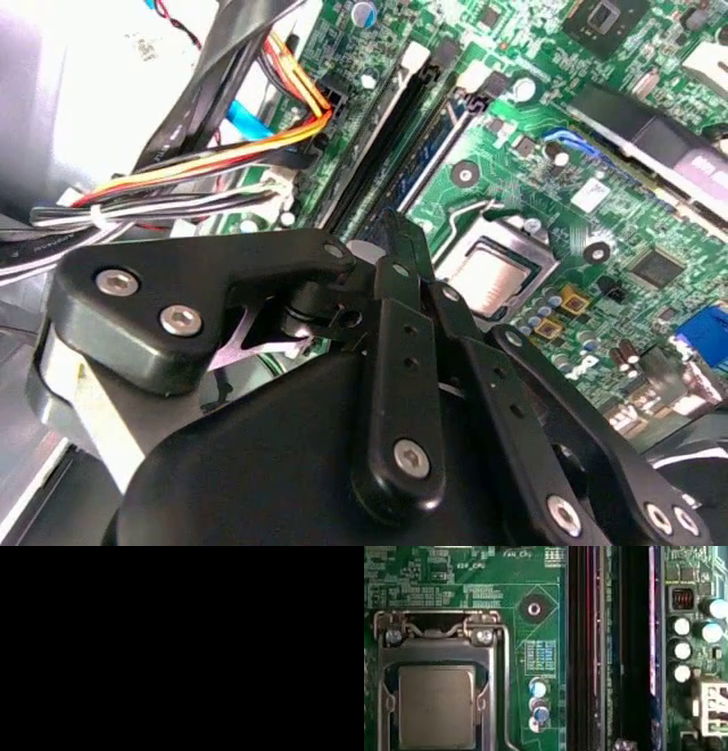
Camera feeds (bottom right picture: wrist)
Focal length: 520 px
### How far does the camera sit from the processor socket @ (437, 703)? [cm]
19.8 centimetres

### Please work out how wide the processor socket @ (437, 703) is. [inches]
1.2 inches

